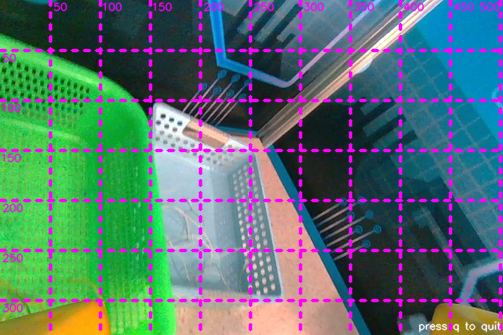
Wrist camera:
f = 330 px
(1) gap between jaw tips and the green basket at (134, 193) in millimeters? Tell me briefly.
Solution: Right now, the green basket at (134, 193) is 342 millimeters from the gripper tips.
